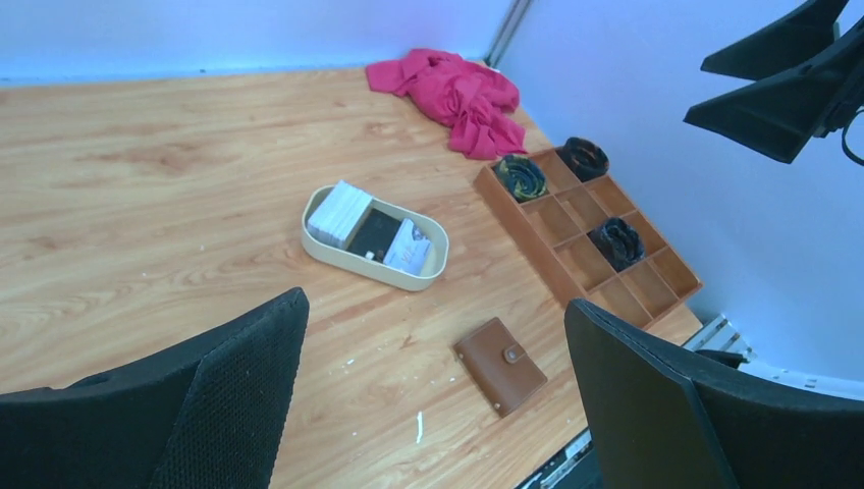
The card holder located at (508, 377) is positioned to the gripper's right.
The forward offset of the card holder from the gripper's fingertips along the tool axis is 147 mm.
